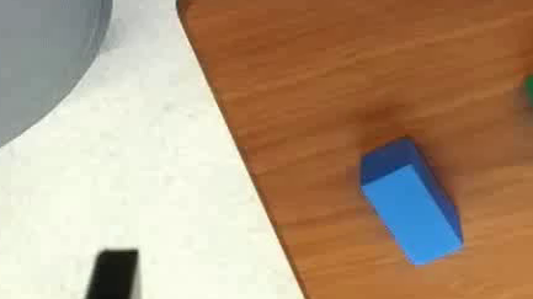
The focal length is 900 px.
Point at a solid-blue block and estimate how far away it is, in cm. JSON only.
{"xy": [410, 202], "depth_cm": 46.4}
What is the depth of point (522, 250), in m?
0.51
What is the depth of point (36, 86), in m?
0.85
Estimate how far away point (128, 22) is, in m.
1.35
